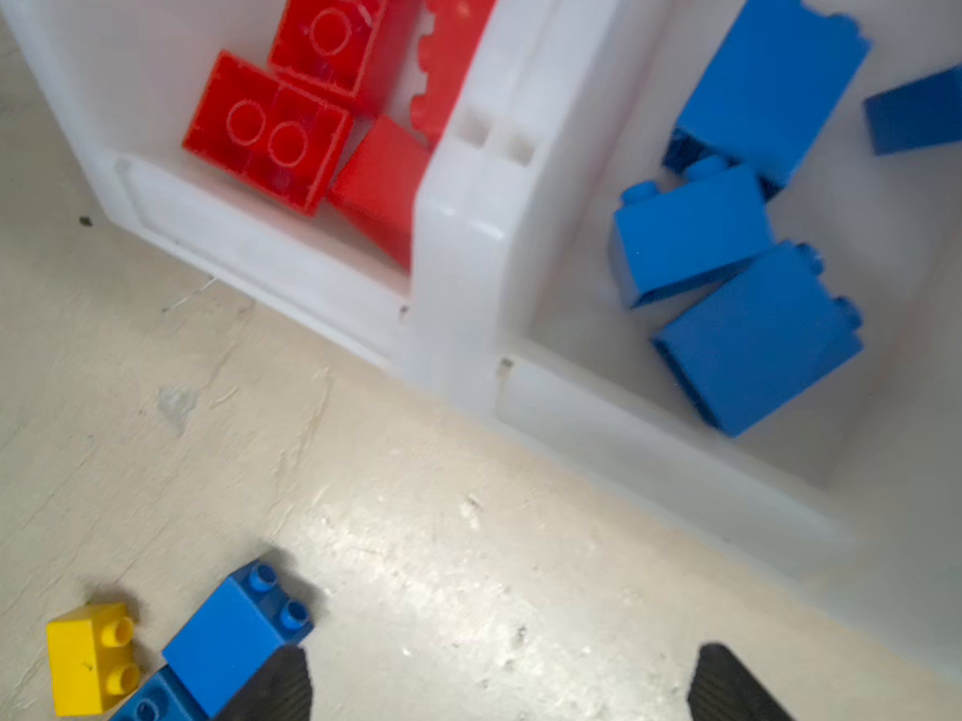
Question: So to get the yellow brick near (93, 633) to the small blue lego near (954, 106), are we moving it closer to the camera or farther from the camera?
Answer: Closer

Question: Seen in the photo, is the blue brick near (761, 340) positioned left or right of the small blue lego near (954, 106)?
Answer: Left

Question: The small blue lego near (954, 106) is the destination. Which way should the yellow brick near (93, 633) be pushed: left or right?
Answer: Right

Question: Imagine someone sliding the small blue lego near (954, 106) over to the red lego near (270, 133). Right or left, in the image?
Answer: Left

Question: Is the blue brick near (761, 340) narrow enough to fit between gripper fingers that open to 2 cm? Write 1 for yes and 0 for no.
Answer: 0

